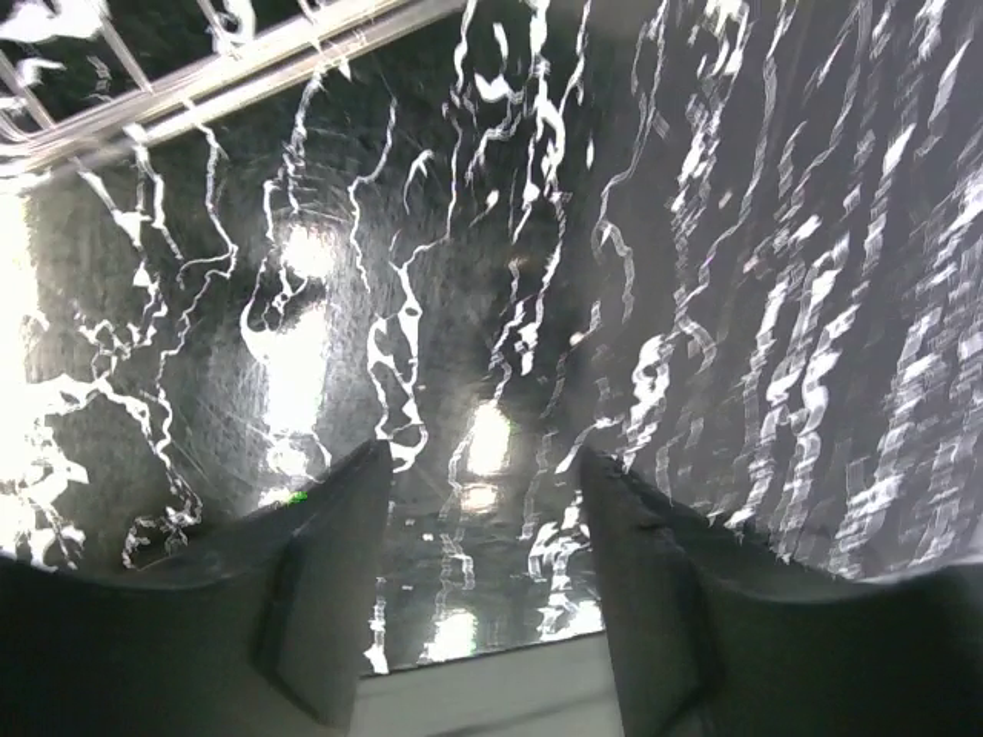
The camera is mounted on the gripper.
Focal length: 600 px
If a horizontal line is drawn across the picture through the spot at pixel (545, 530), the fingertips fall above it.
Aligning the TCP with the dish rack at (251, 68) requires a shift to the left.
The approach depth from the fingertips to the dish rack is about 14.8 centimetres.
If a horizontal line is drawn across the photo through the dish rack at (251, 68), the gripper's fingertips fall below it.
